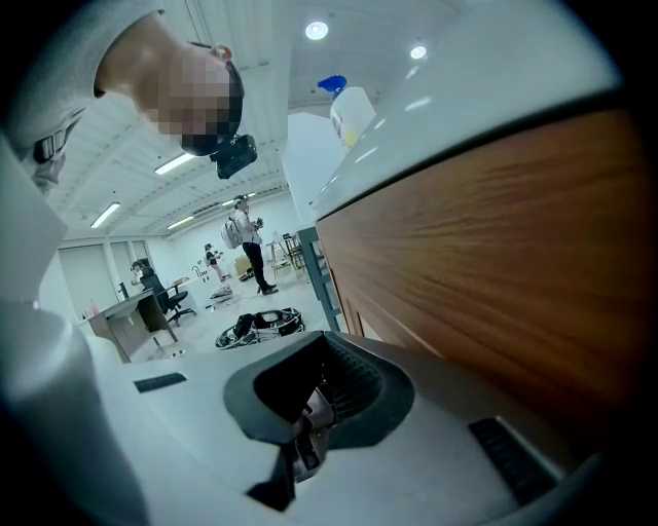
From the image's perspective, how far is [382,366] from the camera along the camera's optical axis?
0.209ft

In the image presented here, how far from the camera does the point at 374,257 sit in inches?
3.42

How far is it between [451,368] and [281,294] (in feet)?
7.605

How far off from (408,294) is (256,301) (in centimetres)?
245.7

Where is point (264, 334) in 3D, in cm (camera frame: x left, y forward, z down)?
(49.5, 113.1, 62.6)

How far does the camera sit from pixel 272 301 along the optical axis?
202.6 centimetres

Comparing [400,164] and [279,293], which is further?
[279,293]

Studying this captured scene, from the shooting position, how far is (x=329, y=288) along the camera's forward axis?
38.04 inches

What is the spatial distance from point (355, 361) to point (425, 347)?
0.037 metres

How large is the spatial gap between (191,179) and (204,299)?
2593 mm

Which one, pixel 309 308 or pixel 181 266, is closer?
pixel 309 308

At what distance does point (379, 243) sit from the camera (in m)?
0.077

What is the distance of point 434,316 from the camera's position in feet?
0.166

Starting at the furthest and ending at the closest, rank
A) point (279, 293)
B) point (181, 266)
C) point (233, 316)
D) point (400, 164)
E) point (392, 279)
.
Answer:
1. point (181, 266)
2. point (279, 293)
3. point (233, 316)
4. point (392, 279)
5. point (400, 164)

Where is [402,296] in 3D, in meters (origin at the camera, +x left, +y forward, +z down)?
(-0.038, 0.070, 0.019)

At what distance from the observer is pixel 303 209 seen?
2.831 meters

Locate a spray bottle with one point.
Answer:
(352, 113)

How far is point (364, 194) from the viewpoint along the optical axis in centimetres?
7.7
